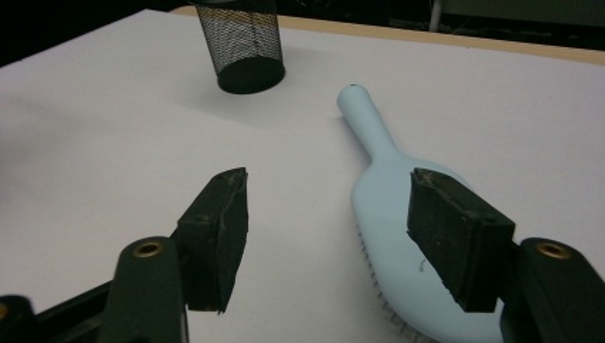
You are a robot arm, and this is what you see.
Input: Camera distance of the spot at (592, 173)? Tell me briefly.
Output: 22.4cm from the camera.
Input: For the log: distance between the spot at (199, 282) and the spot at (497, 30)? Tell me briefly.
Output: Roughly 181.9cm.
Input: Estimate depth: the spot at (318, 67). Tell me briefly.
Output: 38.0cm, roughly.
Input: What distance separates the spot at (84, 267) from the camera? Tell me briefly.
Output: 20.7cm.
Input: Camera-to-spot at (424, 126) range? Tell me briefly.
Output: Estimated at 28.1cm.
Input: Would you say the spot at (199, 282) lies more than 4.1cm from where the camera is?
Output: Yep
